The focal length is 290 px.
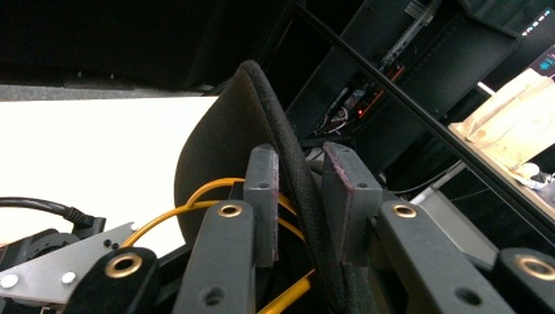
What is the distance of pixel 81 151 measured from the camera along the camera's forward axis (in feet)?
1.248

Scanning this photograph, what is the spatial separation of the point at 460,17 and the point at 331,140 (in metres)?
0.968

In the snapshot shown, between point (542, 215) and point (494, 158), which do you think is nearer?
point (542, 215)

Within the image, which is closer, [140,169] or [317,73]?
[140,169]

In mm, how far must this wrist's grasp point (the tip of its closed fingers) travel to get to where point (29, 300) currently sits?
162

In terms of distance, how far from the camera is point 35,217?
30.4cm

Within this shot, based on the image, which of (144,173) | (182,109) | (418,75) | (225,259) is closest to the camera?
(225,259)

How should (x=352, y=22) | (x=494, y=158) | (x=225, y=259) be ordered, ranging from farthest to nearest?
(x=352, y=22) > (x=494, y=158) > (x=225, y=259)

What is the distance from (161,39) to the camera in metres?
1.246

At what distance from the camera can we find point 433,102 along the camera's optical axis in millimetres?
1445

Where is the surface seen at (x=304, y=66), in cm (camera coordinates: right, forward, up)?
(13.7, 141.9, 45.3)

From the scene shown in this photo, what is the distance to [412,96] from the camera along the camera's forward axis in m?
1.636

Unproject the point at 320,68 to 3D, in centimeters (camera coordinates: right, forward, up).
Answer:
(21.4, 141.2, 43.8)

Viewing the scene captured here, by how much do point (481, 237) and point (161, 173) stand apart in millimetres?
1601

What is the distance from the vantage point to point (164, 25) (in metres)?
1.204

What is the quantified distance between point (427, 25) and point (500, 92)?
33.68 inches

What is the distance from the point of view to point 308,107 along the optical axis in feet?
5.202

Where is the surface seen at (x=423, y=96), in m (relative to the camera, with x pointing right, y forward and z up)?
(0.799, 1.545, 0.331)

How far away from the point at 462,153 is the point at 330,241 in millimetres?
1026

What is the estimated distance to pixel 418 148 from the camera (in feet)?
6.174

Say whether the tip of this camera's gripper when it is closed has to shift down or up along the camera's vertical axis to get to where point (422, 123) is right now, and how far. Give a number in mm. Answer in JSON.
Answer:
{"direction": "up", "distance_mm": 122}

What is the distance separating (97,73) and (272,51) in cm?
81.7

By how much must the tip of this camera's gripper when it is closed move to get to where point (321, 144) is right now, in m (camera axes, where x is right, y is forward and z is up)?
(0.276, 1.720, 0.085)

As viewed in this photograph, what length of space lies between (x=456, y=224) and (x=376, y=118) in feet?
2.639

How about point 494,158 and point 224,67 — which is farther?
point 224,67

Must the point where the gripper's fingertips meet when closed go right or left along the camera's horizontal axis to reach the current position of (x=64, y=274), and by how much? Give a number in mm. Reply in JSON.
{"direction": "left", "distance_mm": 133}

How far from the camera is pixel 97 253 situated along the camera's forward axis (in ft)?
0.609
